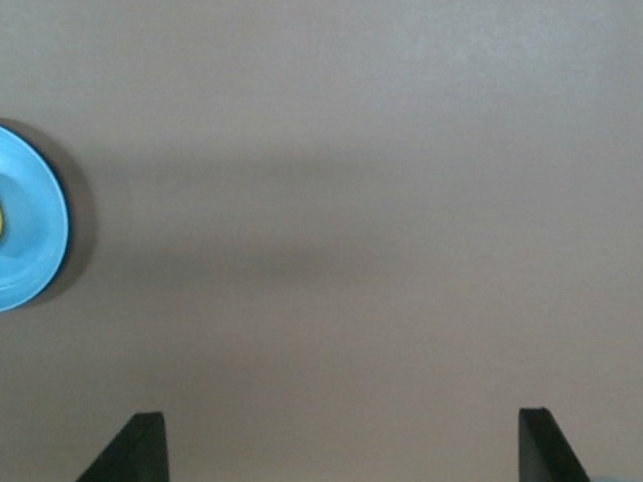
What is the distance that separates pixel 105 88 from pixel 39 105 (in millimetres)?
68

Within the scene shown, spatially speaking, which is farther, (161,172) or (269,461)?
(269,461)

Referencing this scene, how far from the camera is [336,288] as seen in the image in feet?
2.03

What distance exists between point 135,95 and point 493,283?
400mm

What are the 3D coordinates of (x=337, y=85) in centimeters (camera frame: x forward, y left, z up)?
(56.7, -1.6, 14.9)

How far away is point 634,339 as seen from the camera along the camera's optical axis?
23.64 inches

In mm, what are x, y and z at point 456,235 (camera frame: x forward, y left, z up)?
(592, -136, 6)

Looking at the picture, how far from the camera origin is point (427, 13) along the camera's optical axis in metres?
0.54

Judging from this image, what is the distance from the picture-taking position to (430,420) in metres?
0.65

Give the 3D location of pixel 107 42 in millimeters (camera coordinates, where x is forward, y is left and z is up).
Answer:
(579, 203, 190)

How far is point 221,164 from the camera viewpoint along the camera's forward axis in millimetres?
598

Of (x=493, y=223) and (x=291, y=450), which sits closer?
(x=493, y=223)

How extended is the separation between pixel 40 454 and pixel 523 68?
65.4cm

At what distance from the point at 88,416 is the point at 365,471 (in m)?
0.30

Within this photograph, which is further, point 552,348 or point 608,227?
point 552,348

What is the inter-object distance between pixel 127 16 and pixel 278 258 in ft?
0.90

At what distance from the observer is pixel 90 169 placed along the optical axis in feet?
2.01

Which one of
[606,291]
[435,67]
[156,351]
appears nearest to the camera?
[435,67]

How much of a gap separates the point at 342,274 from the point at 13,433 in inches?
15.87

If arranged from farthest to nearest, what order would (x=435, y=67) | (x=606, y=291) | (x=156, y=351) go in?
1. (x=156, y=351)
2. (x=606, y=291)
3. (x=435, y=67)

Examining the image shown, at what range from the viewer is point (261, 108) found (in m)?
0.58

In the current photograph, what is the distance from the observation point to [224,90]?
1.900 feet

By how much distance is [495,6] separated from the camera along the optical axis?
1.745 feet
